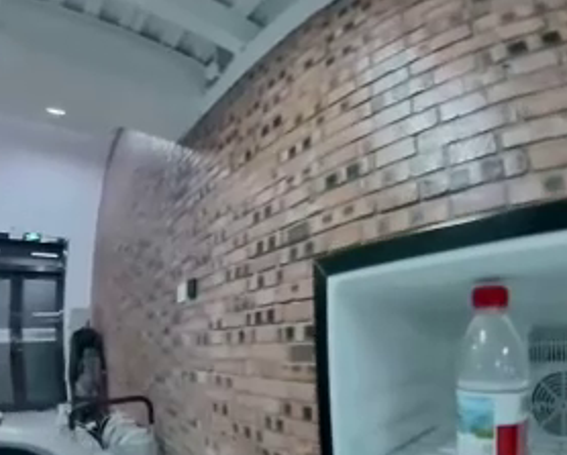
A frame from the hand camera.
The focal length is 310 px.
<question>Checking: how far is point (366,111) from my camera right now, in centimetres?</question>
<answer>Its depth is about 87.9 centimetres.</answer>
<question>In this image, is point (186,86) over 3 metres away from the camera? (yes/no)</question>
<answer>no</answer>
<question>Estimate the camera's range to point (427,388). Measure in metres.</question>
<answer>Depth: 0.321 metres.</answer>
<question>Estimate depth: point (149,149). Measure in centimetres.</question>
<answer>I'd say 324.8 centimetres.</answer>
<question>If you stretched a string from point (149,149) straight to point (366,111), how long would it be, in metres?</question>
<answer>Roughly 2.857 metres.</answer>
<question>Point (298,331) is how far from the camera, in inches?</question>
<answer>I'd say 34.8 inches.</answer>
